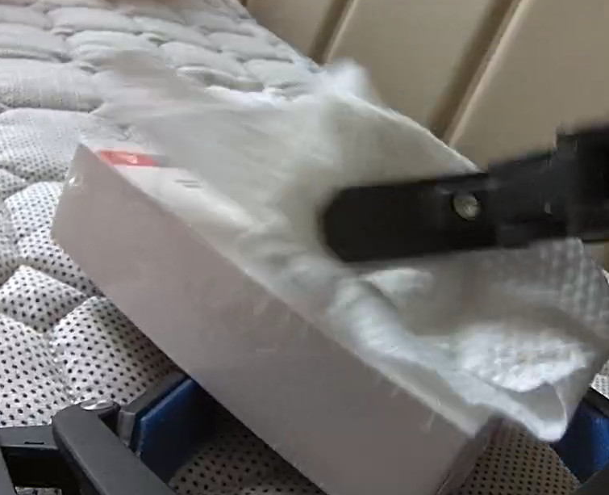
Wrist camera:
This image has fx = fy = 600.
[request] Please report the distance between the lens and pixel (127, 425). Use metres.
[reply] 0.105 m
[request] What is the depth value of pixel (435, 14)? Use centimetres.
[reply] 48.1 cm
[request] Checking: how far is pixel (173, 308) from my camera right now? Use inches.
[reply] 5.0 in
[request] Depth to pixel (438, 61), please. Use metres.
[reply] 0.480 m
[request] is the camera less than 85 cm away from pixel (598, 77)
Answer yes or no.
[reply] Yes
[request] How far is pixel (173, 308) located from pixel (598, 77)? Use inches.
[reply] 14.2 in
